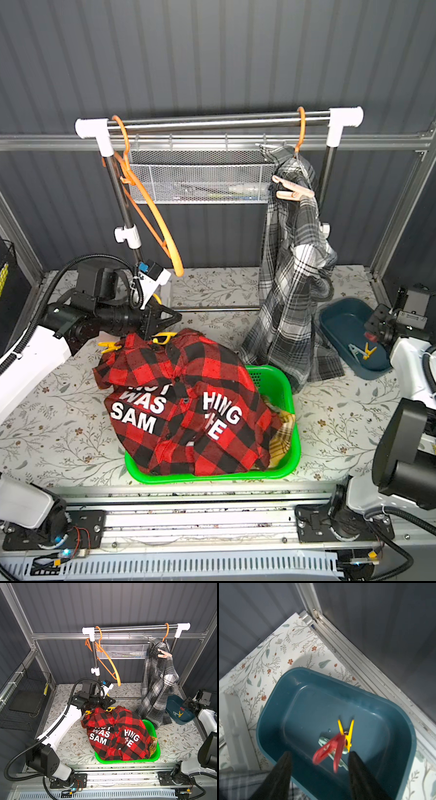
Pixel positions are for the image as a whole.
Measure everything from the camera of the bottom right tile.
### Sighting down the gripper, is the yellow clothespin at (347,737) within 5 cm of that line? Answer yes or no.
No.

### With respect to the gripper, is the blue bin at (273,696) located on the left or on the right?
Left.

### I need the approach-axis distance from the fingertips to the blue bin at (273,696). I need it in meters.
~0.151 m.

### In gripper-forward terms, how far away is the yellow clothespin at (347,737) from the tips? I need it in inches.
~4.1 in.

